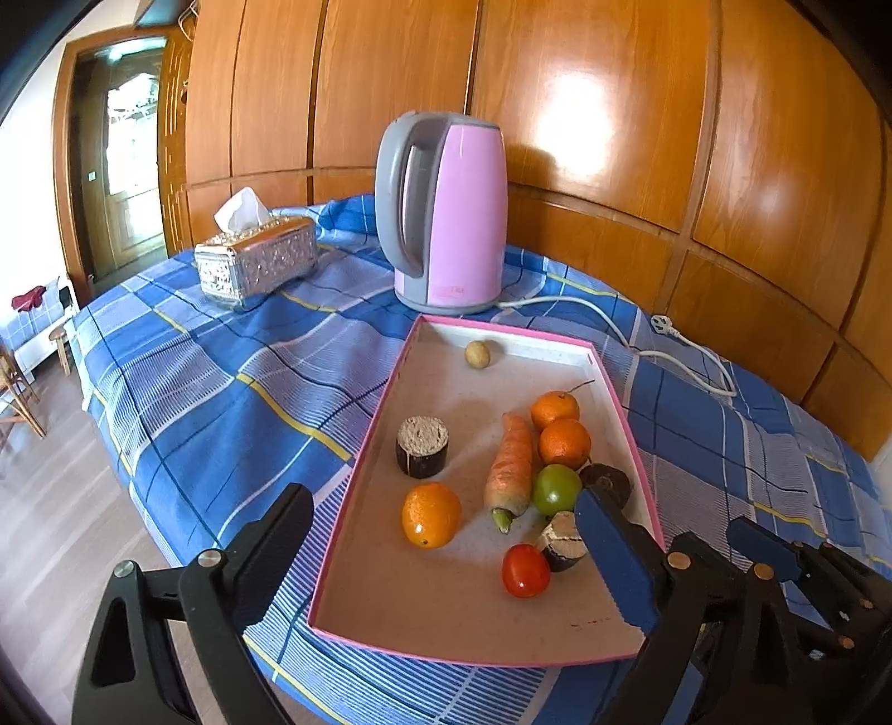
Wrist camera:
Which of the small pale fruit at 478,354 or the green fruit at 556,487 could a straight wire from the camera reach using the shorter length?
The green fruit

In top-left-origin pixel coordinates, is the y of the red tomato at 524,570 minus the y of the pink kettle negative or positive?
Positive

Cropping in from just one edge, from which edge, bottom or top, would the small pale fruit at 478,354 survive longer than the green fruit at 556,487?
Bottom

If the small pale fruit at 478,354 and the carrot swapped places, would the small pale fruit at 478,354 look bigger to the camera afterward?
Yes

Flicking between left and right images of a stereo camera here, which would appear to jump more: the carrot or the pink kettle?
The carrot

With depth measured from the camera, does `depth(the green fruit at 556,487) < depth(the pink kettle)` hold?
Yes

